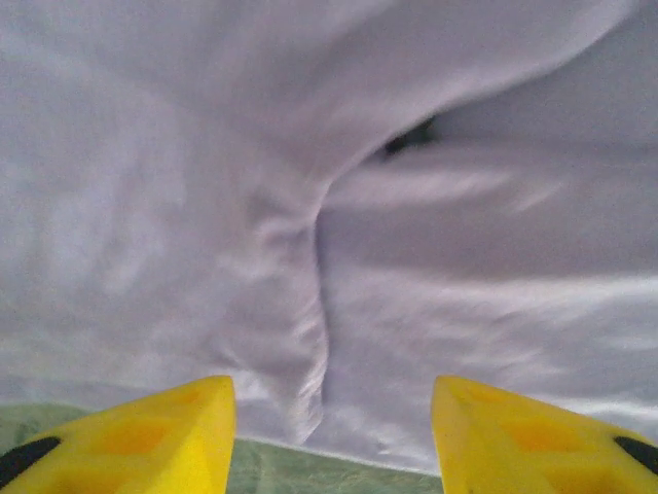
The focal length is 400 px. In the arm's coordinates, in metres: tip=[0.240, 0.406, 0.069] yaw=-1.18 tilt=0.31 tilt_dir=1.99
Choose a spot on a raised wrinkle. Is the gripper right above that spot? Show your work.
Raised wrinkle: pixel (308, 309)
Where the gripper would land: (377, 288)
Offset right in the image ≈ -0.025 m
Offset up in the image ≈ -0.013 m
Image right, in the arm's axes = (cos(yaw), sin(yaw)) = (cos(-1.18), sin(-1.18)) = (0.381, -0.925)
Image up, in the arm's axes = (-sin(yaw), cos(yaw)) = (0.925, 0.381)
Move = offset right × image right + offset up × image up = -0.025 × (0.381, -0.925) + (-0.013) × (0.925, 0.381) = (-0.022, 0.018) m
Target = tip + move = (0.240, 0.406) + (-0.022, 0.018) = (0.218, 0.424) m
Distance to move = √((-0.022)² + 0.018²) = 0.028 m
Lined up (within 0.02 m)? 0.028 ≥ 0.02, so no
